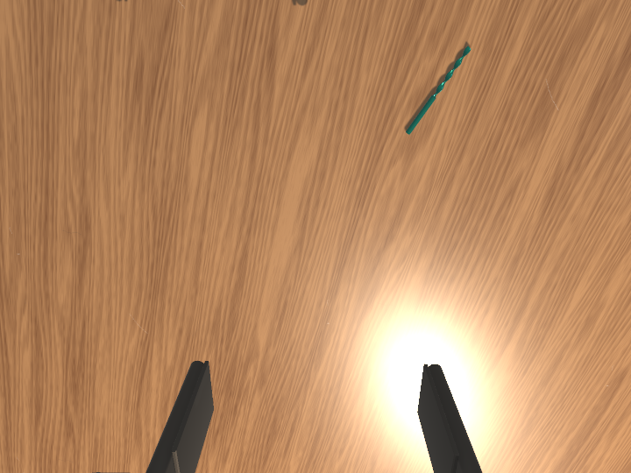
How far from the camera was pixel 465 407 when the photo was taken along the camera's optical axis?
13.10 inches

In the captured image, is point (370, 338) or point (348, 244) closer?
point (348, 244)

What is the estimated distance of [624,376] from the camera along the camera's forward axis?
1.042 ft

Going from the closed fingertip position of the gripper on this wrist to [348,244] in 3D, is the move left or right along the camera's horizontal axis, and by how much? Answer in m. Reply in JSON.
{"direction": "right", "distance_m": 0.022}

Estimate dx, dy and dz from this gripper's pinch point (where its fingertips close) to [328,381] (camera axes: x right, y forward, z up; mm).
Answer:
(10, 169, -56)

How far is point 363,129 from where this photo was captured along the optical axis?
253 mm

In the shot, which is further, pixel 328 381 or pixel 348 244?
pixel 328 381

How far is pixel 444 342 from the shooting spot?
31.0 centimetres

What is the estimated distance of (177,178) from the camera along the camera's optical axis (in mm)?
267

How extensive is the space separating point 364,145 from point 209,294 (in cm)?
14.7

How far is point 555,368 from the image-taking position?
316mm

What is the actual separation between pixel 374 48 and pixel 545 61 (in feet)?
0.31

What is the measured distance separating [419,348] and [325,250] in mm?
104

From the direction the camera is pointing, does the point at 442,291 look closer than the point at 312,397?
Yes

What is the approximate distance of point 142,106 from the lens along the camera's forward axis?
0.25m

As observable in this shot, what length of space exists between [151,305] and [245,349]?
75 millimetres

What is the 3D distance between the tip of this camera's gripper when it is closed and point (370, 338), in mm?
159

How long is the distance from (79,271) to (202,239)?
0.09m

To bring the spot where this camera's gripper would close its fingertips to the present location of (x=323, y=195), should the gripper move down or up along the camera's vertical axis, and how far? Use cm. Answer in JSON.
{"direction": "up", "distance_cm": 8.1}

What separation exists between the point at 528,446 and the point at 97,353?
1.140 feet

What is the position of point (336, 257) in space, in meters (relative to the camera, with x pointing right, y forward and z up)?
(0.014, 0.285, -0.014)

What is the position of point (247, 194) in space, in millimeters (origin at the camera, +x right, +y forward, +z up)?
(-43, 270, 27)

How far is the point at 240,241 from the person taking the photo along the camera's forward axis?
0.927ft

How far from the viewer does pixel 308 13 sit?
230 millimetres

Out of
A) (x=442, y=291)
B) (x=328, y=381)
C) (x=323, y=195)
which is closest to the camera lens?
(x=323, y=195)

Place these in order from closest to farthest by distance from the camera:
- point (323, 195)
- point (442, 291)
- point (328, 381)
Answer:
point (323, 195) < point (442, 291) < point (328, 381)

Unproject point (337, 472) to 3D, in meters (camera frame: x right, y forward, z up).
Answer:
(0.019, 0.363, -0.201)
